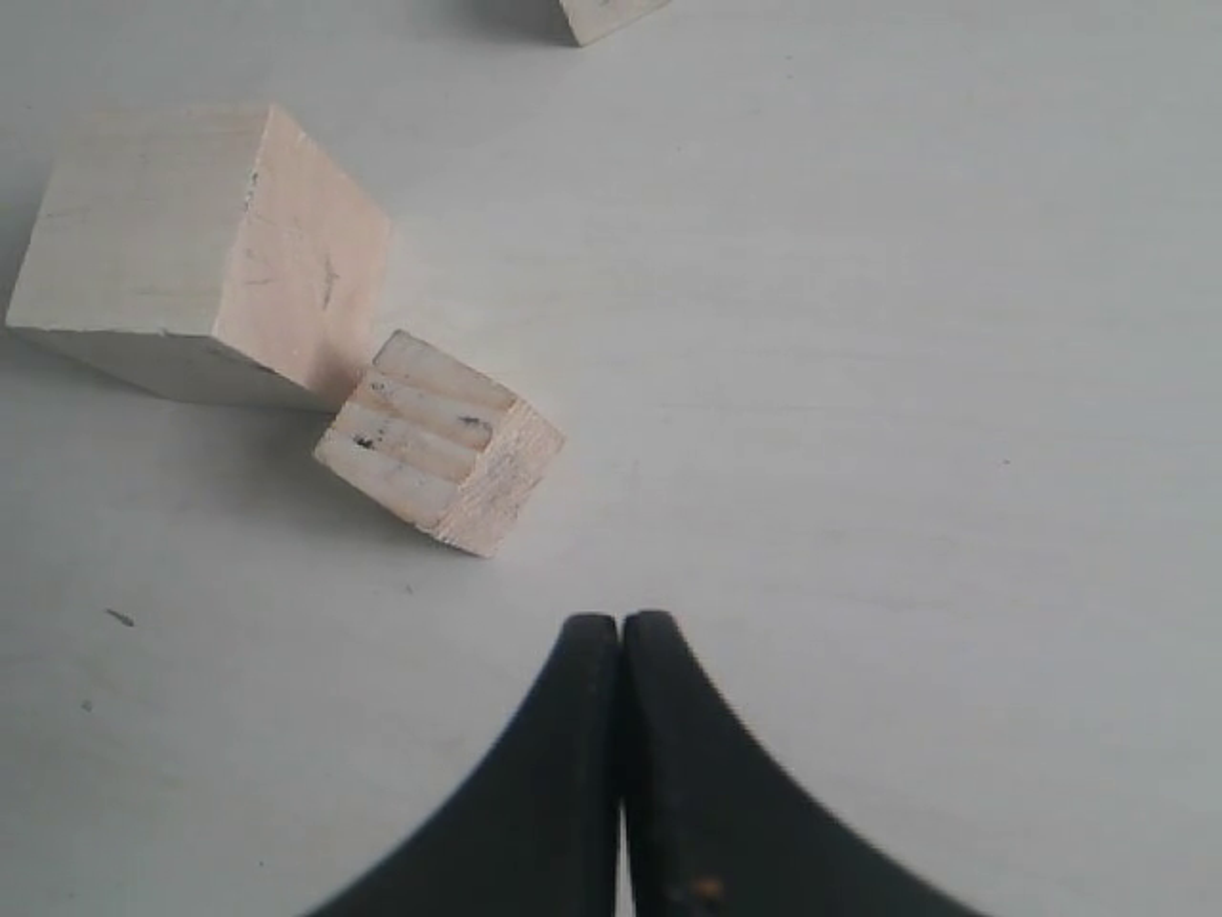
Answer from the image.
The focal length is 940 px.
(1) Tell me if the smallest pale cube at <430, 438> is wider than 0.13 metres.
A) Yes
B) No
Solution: B
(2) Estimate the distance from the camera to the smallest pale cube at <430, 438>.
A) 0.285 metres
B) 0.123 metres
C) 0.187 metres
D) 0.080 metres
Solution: A
